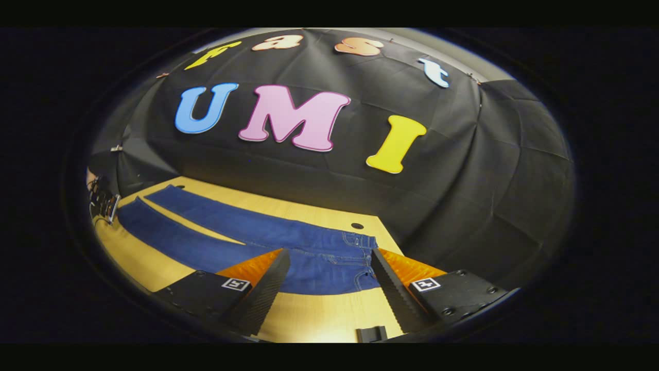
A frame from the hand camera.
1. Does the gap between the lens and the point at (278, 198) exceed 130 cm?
no
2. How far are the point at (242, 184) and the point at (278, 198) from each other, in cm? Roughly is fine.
19 cm
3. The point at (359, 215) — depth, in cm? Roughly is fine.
74 cm
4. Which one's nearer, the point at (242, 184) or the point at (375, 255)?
the point at (375, 255)
